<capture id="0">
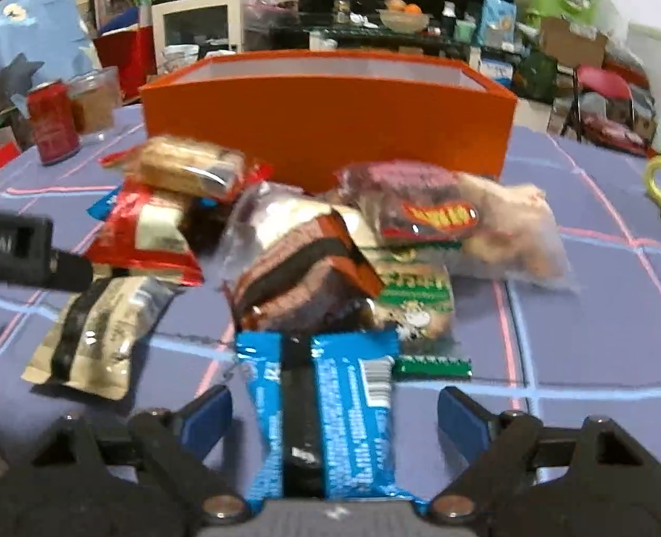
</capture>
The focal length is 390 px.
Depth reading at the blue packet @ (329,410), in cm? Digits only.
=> 13.3
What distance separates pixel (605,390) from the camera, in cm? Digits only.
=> 16.7
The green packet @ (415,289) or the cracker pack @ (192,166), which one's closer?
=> green packet
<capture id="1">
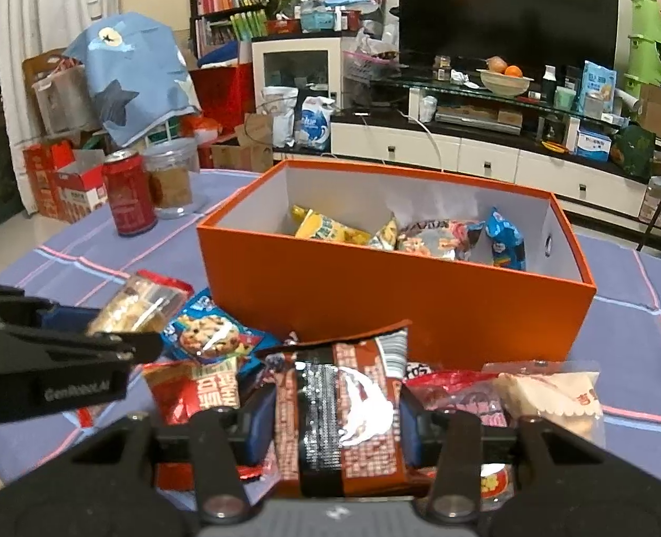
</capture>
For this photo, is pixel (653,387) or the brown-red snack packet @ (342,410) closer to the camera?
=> brown-red snack packet @ (342,410)
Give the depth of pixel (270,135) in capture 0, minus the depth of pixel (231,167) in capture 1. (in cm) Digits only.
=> -140.6
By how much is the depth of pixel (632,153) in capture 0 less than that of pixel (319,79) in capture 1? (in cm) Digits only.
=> 64.5
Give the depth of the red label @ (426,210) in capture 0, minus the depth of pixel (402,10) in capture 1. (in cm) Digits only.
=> -133.6
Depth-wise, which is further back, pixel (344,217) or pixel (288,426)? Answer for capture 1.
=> pixel (344,217)
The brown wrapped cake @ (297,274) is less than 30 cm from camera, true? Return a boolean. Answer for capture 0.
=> True
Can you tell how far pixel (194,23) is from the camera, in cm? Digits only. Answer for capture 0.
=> 155.4
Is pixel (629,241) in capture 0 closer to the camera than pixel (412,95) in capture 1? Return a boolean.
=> True
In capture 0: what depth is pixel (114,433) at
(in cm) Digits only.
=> 7.5
